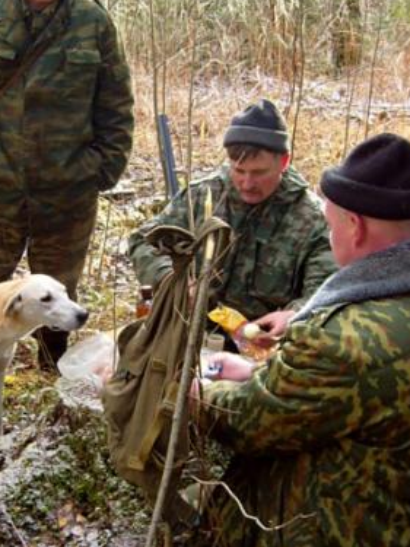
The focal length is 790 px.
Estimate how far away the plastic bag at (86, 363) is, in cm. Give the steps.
Edge pixels: (97, 332), (97, 389)
Physical size ≈ 29.5 cm
Apparent size = 389 − 332 = 57 px
Depth = focal length × physical size ÷ apparent size = 790 × 29.5 ÷ 57 = 408.9 cm
